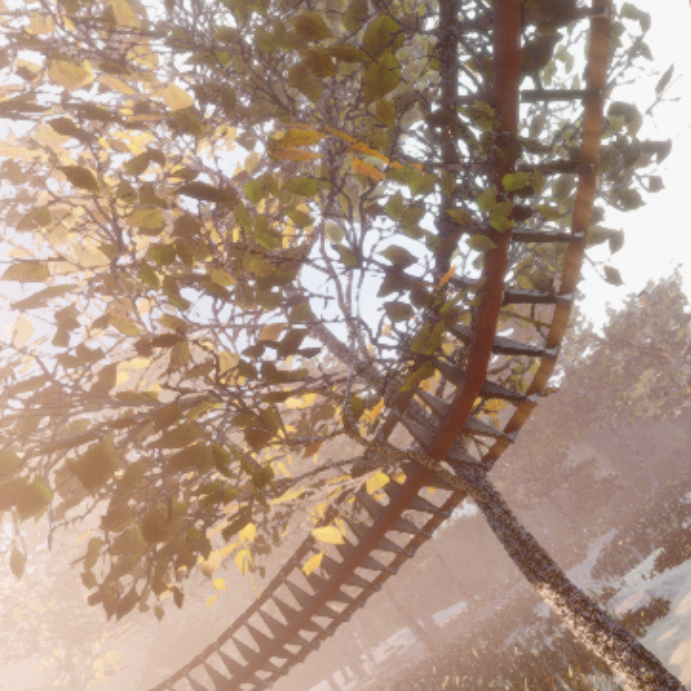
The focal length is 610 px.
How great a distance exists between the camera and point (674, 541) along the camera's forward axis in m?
30.3

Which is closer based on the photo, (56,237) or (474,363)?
(474,363)

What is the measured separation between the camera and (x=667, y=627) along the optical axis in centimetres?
1856

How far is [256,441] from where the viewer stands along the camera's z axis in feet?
27.4

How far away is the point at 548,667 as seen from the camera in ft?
77.0

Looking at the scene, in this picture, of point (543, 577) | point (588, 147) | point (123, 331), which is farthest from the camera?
point (543, 577)

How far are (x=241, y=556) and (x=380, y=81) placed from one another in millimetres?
10895

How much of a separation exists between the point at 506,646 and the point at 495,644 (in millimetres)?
2122

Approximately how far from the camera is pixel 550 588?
10344mm

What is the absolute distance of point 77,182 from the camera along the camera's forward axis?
582 centimetres

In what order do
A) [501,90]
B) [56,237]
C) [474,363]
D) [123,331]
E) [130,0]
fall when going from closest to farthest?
[123,331]
[501,90]
[474,363]
[56,237]
[130,0]

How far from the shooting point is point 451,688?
94.7 feet

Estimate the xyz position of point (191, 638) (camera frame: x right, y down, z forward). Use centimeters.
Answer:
(-1194, 2325, 4684)

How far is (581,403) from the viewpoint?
183 feet

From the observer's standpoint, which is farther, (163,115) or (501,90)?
(501,90)

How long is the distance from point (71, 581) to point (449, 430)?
3131 centimetres

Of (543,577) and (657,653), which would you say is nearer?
(543,577)

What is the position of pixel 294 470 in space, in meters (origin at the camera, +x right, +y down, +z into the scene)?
(-4.40, 11.72, 55.44)

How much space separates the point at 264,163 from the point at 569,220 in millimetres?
10418

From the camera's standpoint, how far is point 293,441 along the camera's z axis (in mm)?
8891

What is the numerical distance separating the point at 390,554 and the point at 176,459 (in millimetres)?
56087

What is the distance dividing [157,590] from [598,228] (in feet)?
32.2

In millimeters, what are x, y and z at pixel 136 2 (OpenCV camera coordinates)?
(-4414, -7278, 14952)
